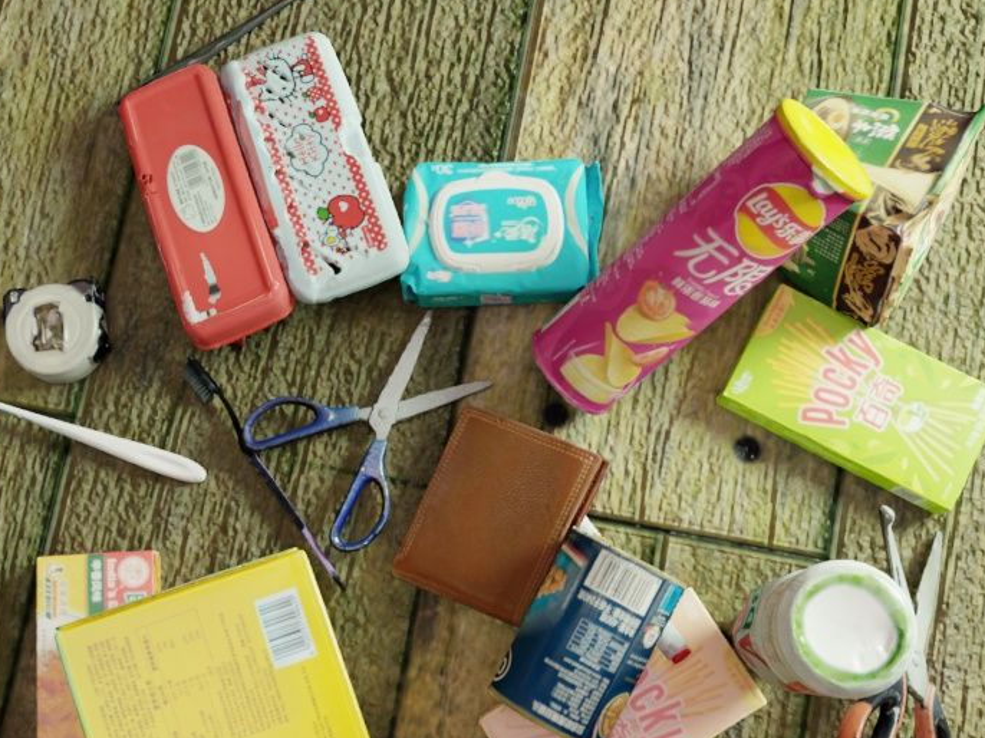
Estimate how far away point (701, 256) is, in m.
0.749
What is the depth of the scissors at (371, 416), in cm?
86.1
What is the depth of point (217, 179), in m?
0.851
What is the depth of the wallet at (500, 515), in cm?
82.8
